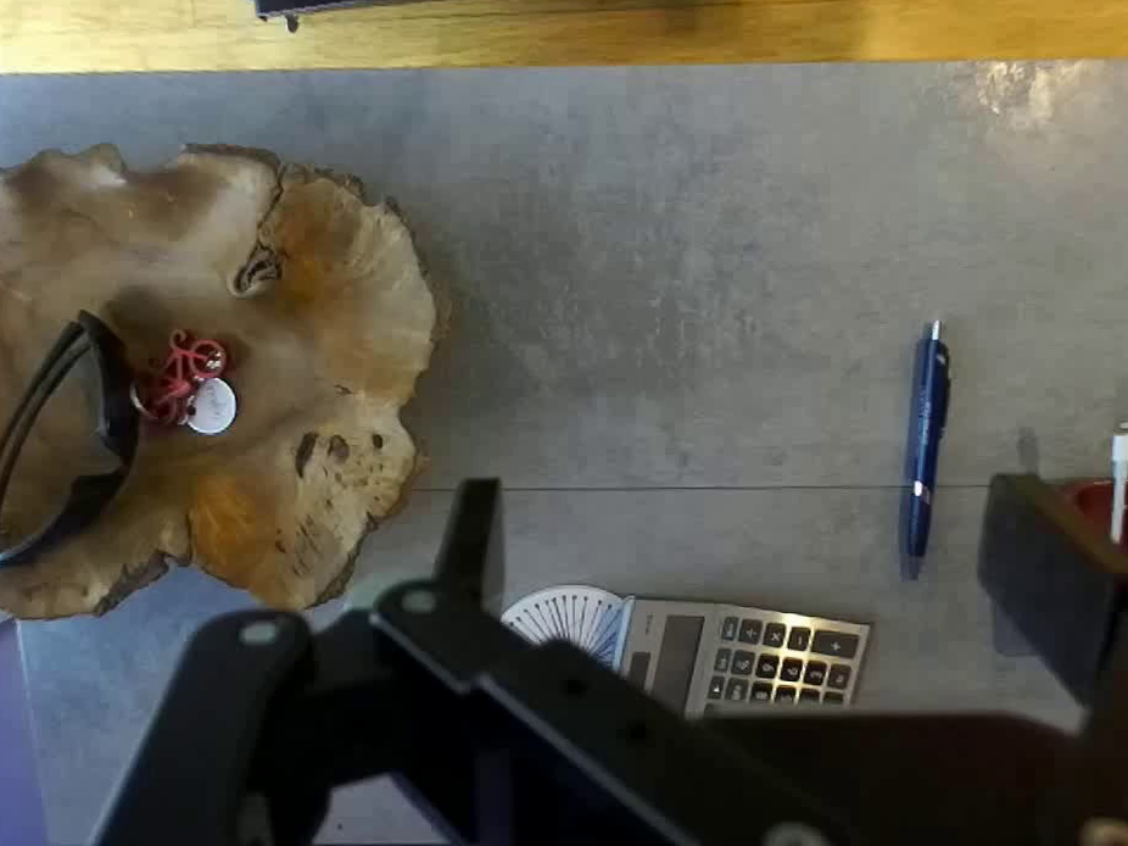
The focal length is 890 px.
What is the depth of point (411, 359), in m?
0.436
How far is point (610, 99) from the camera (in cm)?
45.4
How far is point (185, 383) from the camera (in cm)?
46.3
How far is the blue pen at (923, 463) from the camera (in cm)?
49.7
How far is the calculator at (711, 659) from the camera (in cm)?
50.8
